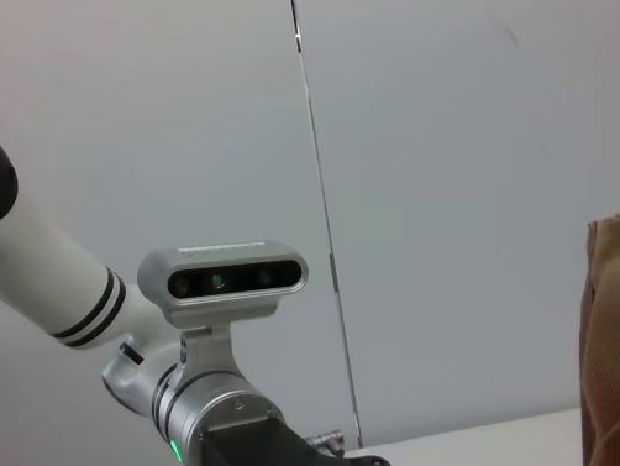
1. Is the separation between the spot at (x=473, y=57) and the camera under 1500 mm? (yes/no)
yes
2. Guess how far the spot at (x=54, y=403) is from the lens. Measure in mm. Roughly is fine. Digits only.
805
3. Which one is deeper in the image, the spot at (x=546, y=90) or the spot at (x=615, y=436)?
spot at (x=546, y=90)
